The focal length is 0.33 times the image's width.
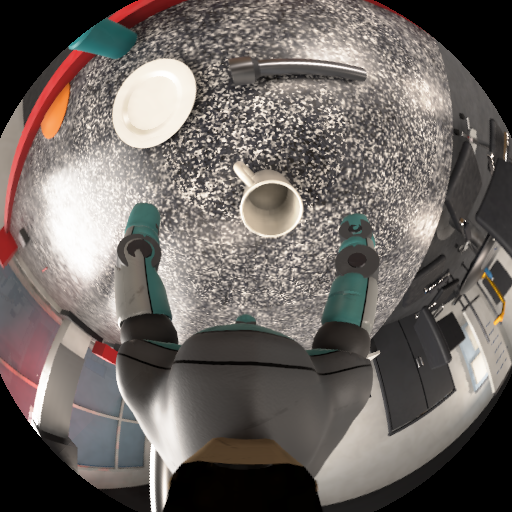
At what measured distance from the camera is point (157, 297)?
58 millimetres

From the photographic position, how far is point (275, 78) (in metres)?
0.162

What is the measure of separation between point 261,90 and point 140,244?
0.943ft

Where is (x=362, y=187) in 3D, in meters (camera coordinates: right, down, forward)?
(0.218, -0.140, 0.280)

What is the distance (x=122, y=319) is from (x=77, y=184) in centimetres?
50.2

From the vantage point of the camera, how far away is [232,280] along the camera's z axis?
17.47 inches

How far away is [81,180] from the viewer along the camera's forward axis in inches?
9.14

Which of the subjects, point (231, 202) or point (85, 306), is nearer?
point (231, 202)

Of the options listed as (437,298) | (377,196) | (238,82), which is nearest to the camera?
(238,82)

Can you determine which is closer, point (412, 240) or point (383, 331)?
point (412, 240)

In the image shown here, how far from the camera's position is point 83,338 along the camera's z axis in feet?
2.753

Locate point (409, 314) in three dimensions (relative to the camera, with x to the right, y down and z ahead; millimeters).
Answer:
(3411, 1300, 2517)

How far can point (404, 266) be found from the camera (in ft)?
1.400

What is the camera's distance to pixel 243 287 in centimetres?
46.2

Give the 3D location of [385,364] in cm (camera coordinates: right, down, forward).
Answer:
(236.3, 198.0, 200.3)

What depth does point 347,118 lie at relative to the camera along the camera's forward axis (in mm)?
197

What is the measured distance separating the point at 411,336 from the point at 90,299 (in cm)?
457.8

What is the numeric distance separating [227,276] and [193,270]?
9.1cm

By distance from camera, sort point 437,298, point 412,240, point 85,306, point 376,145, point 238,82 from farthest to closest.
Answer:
point 437,298
point 85,306
point 412,240
point 376,145
point 238,82

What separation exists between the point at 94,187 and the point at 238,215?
0.373m

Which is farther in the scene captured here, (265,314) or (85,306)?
(85,306)

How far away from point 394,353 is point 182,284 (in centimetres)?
371.9

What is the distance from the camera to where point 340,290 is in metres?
0.065
